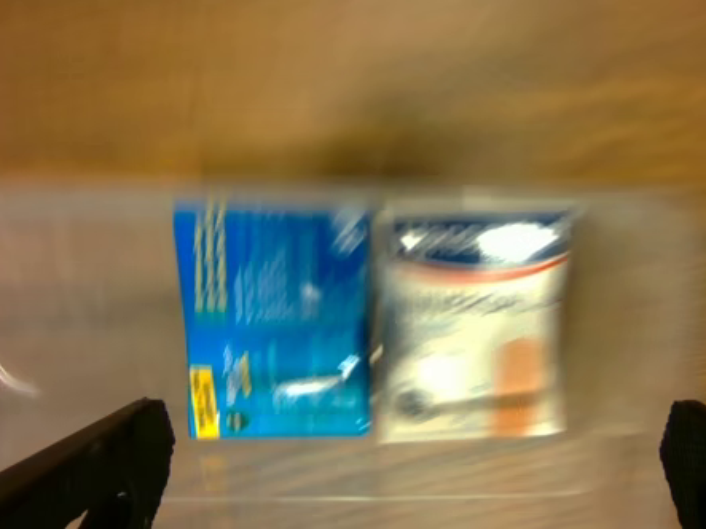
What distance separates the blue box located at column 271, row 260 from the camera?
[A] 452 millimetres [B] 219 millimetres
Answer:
[B] 219 millimetres
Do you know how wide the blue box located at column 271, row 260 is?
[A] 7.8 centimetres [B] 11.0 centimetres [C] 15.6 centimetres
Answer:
[A] 7.8 centimetres
